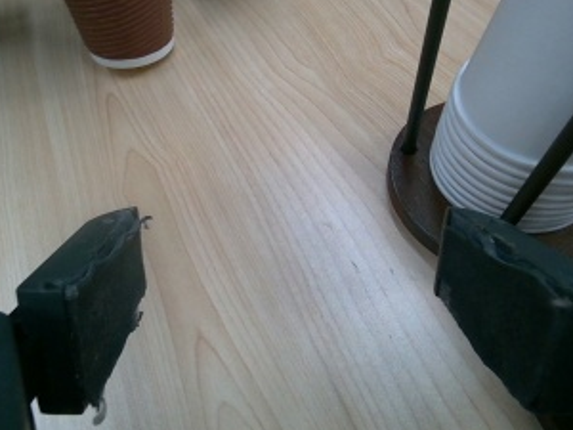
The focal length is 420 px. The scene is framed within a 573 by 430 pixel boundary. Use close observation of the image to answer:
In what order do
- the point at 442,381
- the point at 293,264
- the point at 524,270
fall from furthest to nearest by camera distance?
1. the point at 293,264
2. the point at 442,381
3. the point at 524,270

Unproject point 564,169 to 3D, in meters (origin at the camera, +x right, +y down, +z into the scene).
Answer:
(0.099, -0.016, 0.154)

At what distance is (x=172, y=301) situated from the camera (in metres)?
0.20

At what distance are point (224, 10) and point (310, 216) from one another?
202 millimetres

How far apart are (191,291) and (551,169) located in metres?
0.15

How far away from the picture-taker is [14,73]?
11.80 inches

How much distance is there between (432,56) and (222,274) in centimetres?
13.4

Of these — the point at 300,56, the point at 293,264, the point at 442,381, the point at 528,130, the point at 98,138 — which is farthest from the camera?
the point at 300,56

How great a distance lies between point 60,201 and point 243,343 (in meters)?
0.14

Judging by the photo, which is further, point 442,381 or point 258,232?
point 258,232

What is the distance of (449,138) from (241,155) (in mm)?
113

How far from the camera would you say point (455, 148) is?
183 mm

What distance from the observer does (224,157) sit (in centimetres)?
24.3

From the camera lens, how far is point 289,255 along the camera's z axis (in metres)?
0.21

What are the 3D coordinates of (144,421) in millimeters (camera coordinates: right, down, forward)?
(-60, 86, 170)

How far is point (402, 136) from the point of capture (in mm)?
227

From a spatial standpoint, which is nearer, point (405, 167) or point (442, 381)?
point (442, 381)

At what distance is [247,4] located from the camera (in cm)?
32.4

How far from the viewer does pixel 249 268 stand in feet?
0.67

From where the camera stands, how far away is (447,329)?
0.606 feet

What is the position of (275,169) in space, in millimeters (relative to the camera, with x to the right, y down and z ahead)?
(-6, -26, 236)

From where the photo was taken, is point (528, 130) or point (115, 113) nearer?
point (528, 130)

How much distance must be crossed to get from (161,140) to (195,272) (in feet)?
0.31
